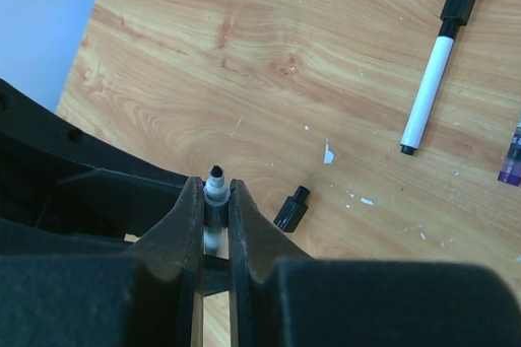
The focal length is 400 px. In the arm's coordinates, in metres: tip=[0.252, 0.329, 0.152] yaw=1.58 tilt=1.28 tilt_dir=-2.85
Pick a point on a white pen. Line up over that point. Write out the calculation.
White pen: at (460, 1)
Where the gripper would land: (368, 215)
Gap right in the picture ~ 0.074 m
Gap up in the picture ~ 0.113 m
Picture right, in the arm's axes = (cos(yaw), sin(yaw)) = (cos(1.58), sin(1.58)) = (-0.009, 1.000)
Picture up, in the arm's axes = (-sin(yaw), cos(yaw)) = (-1.000, -0.009)
Move = gap right * picture right + gap up * picture up = 0.074 * (-0.009, 1.000) + 0.113 * (-1.000, -0.009) = (-0.114, 0.073) m
Goal = tip + move = (0.252, 0.329) + (-0.114, 0.073) = (0.138, 0.402) m
Length of the move = sqrt((-0.114)**2 + 0.073**2) = 0.135 m
Lined up already (within 0.02 m)? 0.135 >= 0.02, so no
